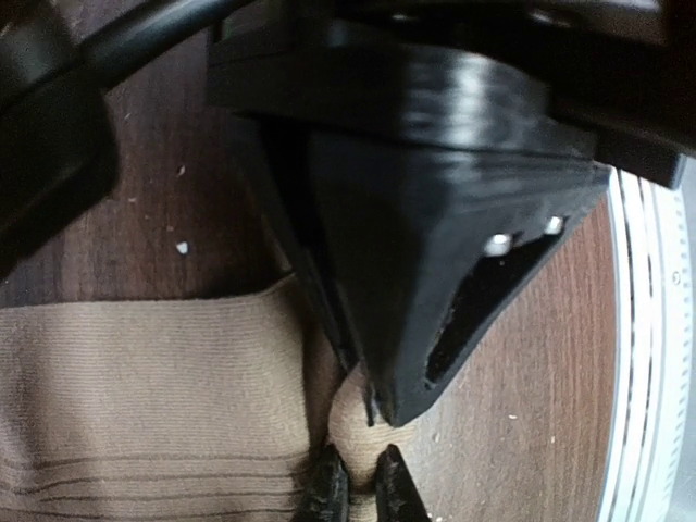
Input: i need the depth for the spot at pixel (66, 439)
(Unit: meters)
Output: Roughly 0.075 m.
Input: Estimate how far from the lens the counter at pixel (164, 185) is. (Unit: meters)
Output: Roughly 0.092 m.
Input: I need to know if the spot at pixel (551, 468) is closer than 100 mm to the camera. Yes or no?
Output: No.
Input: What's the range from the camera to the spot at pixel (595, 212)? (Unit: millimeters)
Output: Roughly 160 mm.
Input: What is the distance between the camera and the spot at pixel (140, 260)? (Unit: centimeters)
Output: Roughly 8.8 cm.
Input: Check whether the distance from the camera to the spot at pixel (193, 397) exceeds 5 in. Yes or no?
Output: No.
